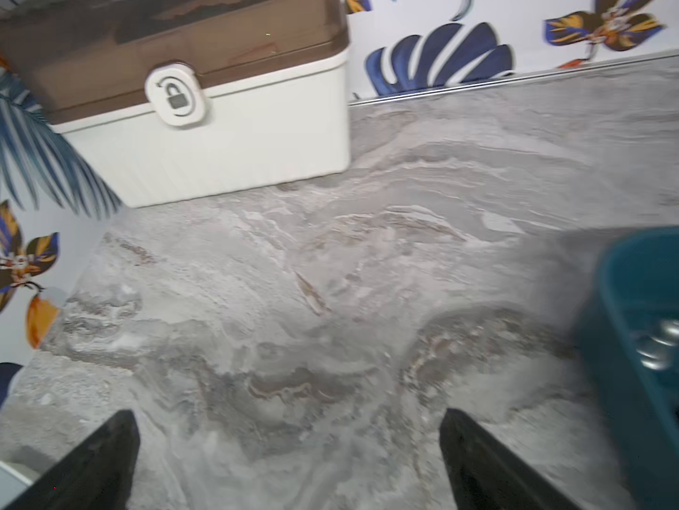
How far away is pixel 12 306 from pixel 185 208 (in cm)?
21.3

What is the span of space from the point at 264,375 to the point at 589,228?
0.300 m

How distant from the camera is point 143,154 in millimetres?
330

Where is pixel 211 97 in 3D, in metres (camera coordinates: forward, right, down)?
(0.289, -0.125, -0.143)

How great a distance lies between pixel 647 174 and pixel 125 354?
0.508 meters

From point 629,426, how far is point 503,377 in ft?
0.205

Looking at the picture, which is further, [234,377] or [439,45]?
[439,45]

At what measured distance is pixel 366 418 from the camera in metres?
0.232

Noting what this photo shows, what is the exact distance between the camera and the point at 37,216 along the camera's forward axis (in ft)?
1.079

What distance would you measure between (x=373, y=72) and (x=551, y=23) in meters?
0.213

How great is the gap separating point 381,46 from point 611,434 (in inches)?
17.79

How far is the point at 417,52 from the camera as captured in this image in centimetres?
45.6

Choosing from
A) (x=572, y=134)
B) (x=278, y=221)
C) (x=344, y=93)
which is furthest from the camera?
(x=572, y=134)

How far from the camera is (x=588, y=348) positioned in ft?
0.751

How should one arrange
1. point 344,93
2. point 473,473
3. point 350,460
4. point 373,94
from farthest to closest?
point 373,94 > point 344,93 > point 350,460 > point 473,473

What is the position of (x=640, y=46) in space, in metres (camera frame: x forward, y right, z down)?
(0.439, 0.357, -0.236)

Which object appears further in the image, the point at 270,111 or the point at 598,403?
the point at 270,111

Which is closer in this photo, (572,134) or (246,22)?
(246,22)

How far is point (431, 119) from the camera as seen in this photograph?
16.82 inches

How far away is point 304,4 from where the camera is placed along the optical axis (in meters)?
0.247

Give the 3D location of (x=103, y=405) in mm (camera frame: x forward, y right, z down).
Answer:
(249, -206, 124)

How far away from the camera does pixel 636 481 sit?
19.3 centimetres

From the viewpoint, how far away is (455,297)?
280 mm
